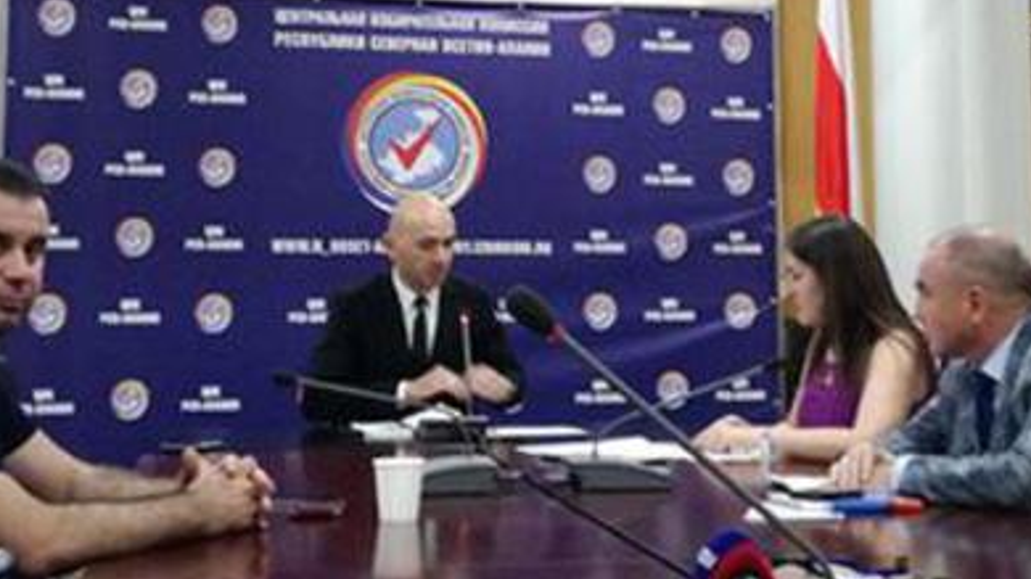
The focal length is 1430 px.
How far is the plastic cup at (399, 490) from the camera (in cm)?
204.1
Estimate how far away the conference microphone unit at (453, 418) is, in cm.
239.8
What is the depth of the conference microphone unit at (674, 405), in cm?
245.5
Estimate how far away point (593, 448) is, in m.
3.057
